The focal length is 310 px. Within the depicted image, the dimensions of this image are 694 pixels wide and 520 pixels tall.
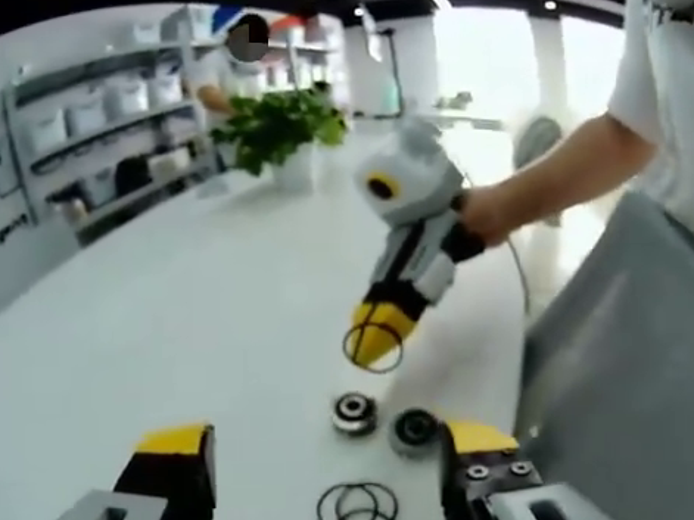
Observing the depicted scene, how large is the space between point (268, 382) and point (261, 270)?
23.7 cm

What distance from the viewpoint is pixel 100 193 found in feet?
5.56

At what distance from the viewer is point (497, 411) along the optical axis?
0.23 metres

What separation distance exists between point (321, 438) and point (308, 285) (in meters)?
0.24

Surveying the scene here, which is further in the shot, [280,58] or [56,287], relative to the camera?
[280,58]

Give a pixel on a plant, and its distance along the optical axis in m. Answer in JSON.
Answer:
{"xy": [273, 125], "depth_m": 0.750}

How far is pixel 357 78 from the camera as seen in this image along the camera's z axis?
468.8 cm

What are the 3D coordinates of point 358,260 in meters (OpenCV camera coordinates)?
(0.018, 0.000, 0.488)

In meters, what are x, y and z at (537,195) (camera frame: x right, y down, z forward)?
(0.184, -0.065, 0.259)

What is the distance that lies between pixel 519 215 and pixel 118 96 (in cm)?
233.1

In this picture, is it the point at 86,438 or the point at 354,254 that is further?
the point at 354,254

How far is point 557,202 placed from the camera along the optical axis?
25.6 centimetres

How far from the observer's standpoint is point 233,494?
0.607 ft

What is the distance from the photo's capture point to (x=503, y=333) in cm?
31.2

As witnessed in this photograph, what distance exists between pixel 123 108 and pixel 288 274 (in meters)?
2.07

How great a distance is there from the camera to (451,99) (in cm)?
380.1

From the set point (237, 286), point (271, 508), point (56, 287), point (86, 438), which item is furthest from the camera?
point (56, 287)

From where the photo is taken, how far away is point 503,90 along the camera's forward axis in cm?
402.7
